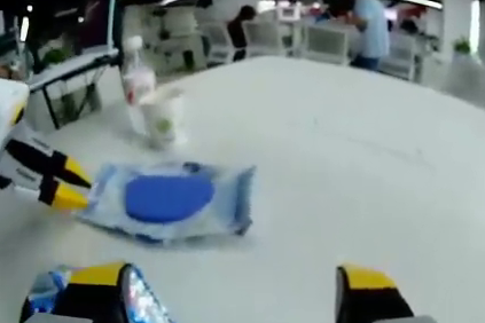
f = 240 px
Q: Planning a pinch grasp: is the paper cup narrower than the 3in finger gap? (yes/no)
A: yes
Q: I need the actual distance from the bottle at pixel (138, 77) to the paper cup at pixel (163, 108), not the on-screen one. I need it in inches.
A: 3.7in
